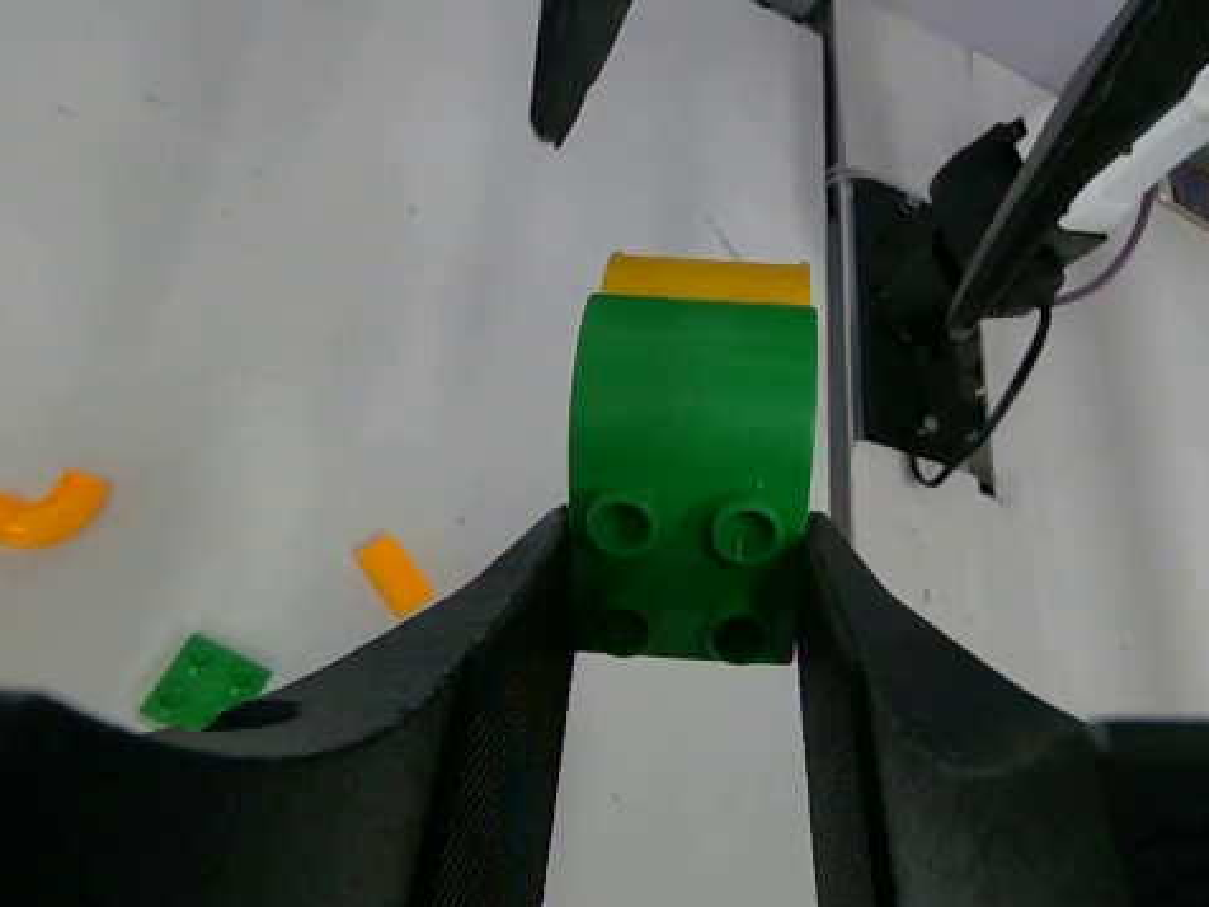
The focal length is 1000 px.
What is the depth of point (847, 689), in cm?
8.3
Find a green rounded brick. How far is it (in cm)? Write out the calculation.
Position in the image: (692, 453)
Opposite edges: (677, 656), (700, 301)
Size in the image = sqrt((700 - 677)^2 + (656 - 301)^2) = 356 px
Actual size: about 4.9 cm
Distance = focal length * actual size / size in the image = 1000 * 4.9 / 356 = 13.8 cm
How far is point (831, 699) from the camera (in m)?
0.088
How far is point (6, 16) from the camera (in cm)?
43.8
